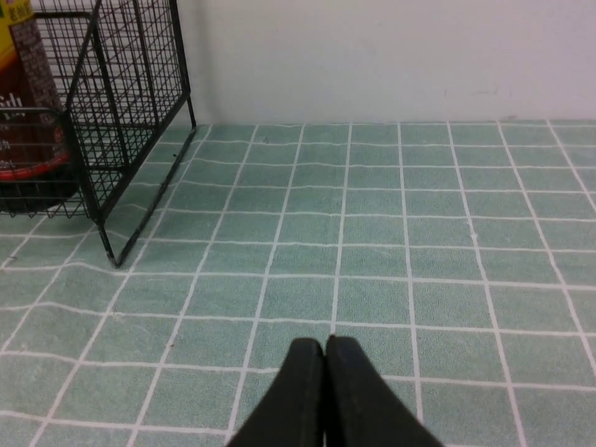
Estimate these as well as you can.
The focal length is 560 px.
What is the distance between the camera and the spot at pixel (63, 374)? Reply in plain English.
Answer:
The picture puts the spot at pixel (63, 374) at a depth of 32.5 cm.
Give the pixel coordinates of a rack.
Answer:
(144, 93)
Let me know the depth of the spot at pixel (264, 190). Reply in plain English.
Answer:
The spot at pixel (264, 190) appears at a camera distance of 48.9 cm.
